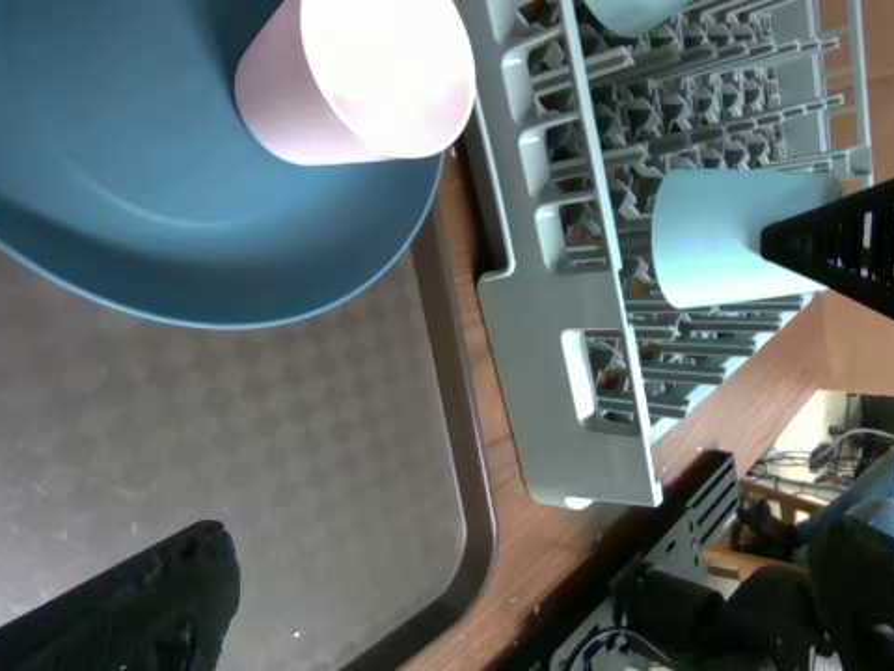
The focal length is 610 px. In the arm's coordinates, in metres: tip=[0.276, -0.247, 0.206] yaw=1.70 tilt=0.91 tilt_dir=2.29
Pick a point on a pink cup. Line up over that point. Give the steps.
Pink cup: pixel (354, 71)
Where the gripper would land: (127, 415)
Gap right in the image ≈ 0.046 m
Gap up in the image ≈ 0.125 m
Image right, in the arm's axes = (cos(yaw), sin(yaw)) = (cos(1.70), sin(1.70)) = (-0.129, 0.992)
Image up, in the arm's axes = (-sin(yaw), cos(yaw)) = (-0.992, -0.129)
Move = gap right · image right + gap up · image up = 0.046 · (-0.129, 0.992) + 0.125 · (-0.992, -0.129) = (-0.130, 0.030) m
New position = tip + move = (0.276, -0.247) + (-0.130, 0.030) = (0.146, -0.217) m
Length of the move = √((-0.130)² + 0.030²) = 0.133 m
Lined up already (within 0.02 m)? 0.133 ≥ 0.02, so no
